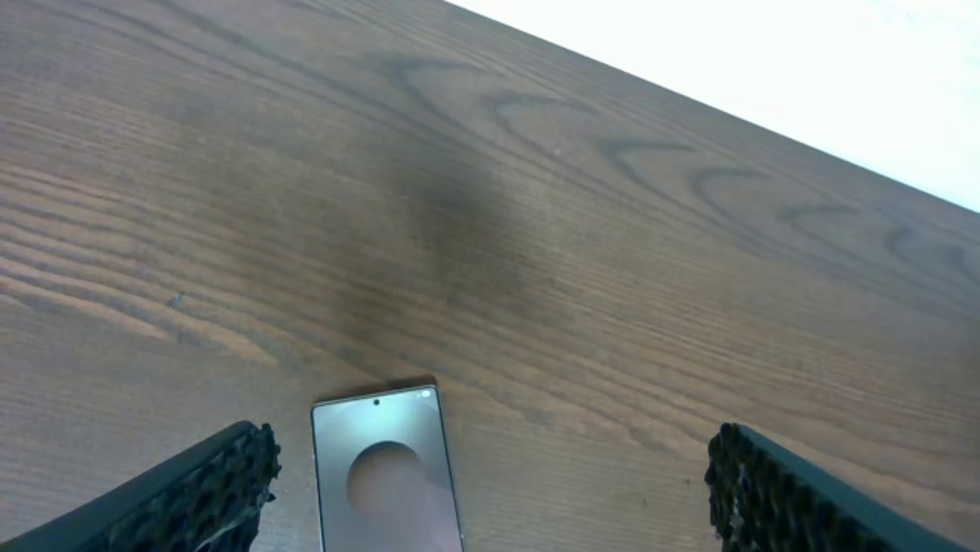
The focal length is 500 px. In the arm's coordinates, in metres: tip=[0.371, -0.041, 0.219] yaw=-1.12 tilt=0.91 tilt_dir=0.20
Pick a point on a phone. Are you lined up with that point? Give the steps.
Phone: at (389, 511)
Going straight down, the gripper lands at: (374, 481)
Error right in the picture ≈ 0.010 m
Error up in the picture ≈ -0.016 m
Picture right, in the arm's axes = (cos(yaw), sin(yaw)) = (cos(-1.12), sin(-1.12)) = (0.436, -0.900)
Picture up, in the arm's axes = (-sin(yaw), cos(yaw)) = (0.900, 0.436)
Move = error right · picture right + error up · picture up = 0.010 · (0.436, -0.900) + (-0.016) · (0.900, 0.436) = (-0.010, -0.016) m
New position = tip + move = (0.371, -0.041) + (-0.010, -0.016) = (0.361, -0.057) m
Distance to move = √((-0.010)² + (-0.016)²) = 0.019 m
Lined up (within 0.02 m)? 0.019 < 0.02, so yes
